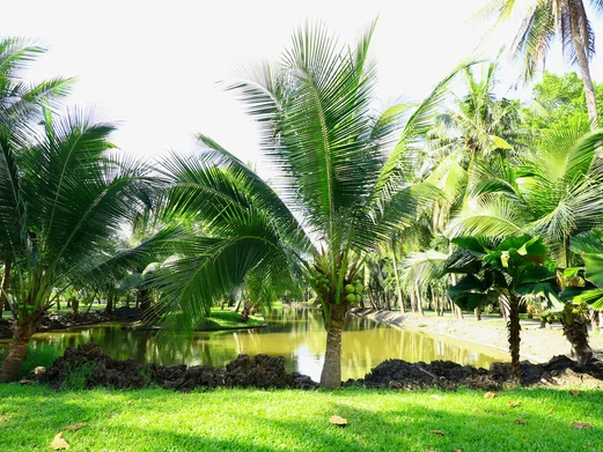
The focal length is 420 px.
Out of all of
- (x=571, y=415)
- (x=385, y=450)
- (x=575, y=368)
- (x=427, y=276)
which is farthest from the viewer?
(x=427, y=276)

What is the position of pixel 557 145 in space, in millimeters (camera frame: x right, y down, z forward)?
(3961, -1256, 6382)

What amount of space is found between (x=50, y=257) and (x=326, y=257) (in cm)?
469

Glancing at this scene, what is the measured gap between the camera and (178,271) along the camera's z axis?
6.03 m

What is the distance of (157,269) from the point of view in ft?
20.8

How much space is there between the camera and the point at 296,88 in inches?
228

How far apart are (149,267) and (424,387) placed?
15420 mm

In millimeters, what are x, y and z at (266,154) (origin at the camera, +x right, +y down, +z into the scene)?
(-551, -1140, 6628)

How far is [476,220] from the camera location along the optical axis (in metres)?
6.94

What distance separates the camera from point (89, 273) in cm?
748

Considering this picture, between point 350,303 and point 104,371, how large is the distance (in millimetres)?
3900

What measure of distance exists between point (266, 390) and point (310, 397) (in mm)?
979

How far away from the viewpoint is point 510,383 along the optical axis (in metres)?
6.52

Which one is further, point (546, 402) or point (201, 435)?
point (546, 402)

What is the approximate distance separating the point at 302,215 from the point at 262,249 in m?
0.84

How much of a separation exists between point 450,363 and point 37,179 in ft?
26.2

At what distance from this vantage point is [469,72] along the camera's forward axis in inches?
748

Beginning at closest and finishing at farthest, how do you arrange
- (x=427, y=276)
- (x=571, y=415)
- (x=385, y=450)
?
(x=385, y=450) < (x=571, y=415) < (x=427, y=276)

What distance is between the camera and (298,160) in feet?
20.0

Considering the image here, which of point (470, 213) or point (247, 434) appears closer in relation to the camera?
point (247, 434)

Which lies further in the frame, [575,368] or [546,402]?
[575,368]

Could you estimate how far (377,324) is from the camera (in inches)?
1236

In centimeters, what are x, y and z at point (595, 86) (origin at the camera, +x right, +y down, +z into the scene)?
(1765, -841, 2470)
